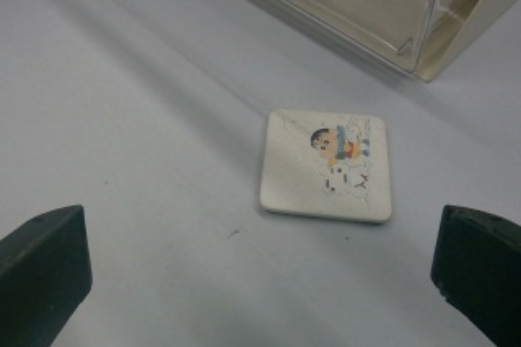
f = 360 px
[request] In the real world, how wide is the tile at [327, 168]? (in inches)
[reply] The tile at [327, 168] measures 2.3 in across.
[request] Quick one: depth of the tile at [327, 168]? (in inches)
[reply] The distance between the lens and the tile at [327, 168] is 6.5 in.
